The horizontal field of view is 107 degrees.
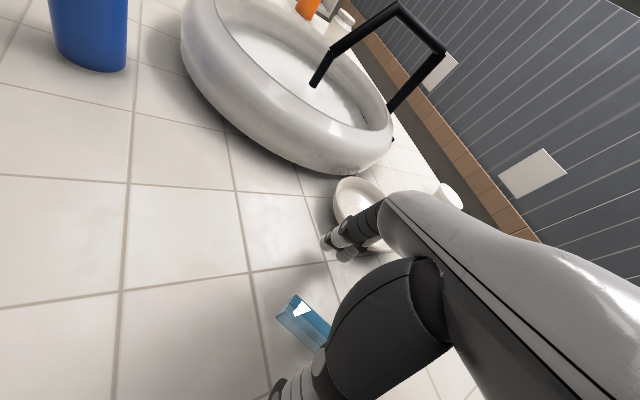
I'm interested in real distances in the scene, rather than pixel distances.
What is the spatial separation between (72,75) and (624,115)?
1123 millimetres

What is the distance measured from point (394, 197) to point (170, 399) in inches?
7.99

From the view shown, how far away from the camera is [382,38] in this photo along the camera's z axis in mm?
1260

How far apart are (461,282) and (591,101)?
0.975 meters

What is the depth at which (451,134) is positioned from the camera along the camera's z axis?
952 mm

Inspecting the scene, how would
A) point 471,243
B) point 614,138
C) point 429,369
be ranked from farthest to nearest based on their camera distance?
1. point 614,138
2. point 429,369
3. point 471,243

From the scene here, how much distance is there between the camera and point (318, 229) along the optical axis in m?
0.327

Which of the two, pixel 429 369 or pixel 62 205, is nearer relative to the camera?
pixel 62 205

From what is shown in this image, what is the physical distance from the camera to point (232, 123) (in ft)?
1.084

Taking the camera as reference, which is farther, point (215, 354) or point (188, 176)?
point (188, 176)

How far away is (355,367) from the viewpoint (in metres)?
0.101

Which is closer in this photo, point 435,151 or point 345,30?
point 345,30

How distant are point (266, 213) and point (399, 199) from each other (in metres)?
0.186

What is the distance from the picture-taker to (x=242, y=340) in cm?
20.4

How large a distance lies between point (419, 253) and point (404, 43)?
1.355 m

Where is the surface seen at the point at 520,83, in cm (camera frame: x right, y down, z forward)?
(66.8, -38.8, 79.6)

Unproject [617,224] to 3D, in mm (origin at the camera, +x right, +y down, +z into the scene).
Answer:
(776, 64, 624)

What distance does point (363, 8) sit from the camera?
137.9 centimetres

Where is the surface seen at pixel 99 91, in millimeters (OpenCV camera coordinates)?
(-240, -118, 260)

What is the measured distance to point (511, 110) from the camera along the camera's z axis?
812 millimetres

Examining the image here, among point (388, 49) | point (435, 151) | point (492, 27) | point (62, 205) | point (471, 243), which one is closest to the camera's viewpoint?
point (471, 243)

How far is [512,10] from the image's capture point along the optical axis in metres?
0.823

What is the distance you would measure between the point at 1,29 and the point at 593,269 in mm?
468
